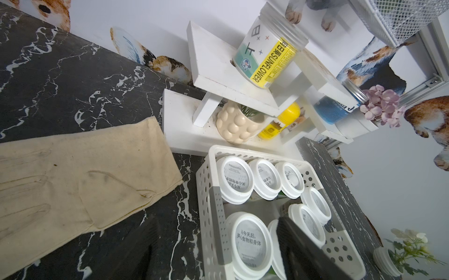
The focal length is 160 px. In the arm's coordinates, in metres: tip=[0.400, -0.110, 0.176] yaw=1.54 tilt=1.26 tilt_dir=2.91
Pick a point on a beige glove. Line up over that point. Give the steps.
Beige glove: at (84, 188)
Where the gripper would land: (153, 258)
Offset right in the image ≈ -0.100 m
Offset up in the image ≈ 0.057 m
Image right, in the arm's axes = (cos(yaw), sin(yaw)) = (cos(1.54), sin(1.54)) = (0.031, 1.000)
Image up, in the arm's axes = (-sin(yaw), cos(yaw)) = (-1.000, 0.031)
Move = offset right · image right + offset up · image up = -0.100 · (0.031, 1.000) + 0.057 · (-1.000, 0.031) = (-0.060, -0.098) m
Target = tip + move = (0.400, -0.110) + (-0.060, -0.098) = (0.340, -0.208) m
Length of the move = √((-0.060)² + (-0.098)²) = 0.115 m
Lined up before the move (within 0.02 m)? 0.115 ≥ 0.02, so no
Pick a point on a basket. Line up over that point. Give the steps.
Basket: at (209, 194)
Where the gripper would land: (153, 258)
Offset right in the image ≈ 0.050 m
Offset up in the image ≈ 0.072 m
Image right, in the arm's axes = (cos(yaw), sin(yaw)) = (cos(1.54), sin(1.54)) = (0.031, 1.000)
Image up, in the arm's axes = (-sin(yaw), cos(yaw)) = (-1.000, 0.031)
Move = offset right · image right + offset up · image up = 0.050 · (0.031, 1.000) + 0.072 · (-1.000, 0.031) = (-0.070, 0.052) m
Target = tip + move = (0.400, -0.110) + (-0.070, 0.052) = (0.330, -0.058) m
Length of the move = √((-0.070)² + 0.052²) = 0.087 m
Lined up before the move (within 0.02 m)? 0.087 ≥ 0.02, so no
